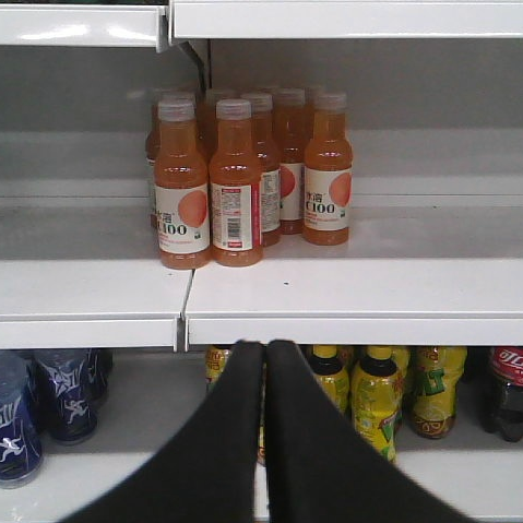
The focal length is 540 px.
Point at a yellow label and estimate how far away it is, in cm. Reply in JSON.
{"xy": [377, 395], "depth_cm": 68.1}
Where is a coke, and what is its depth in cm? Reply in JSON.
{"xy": [518, 368], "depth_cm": 74.9}
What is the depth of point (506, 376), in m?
0.76
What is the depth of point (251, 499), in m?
0.06
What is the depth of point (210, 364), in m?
0.74
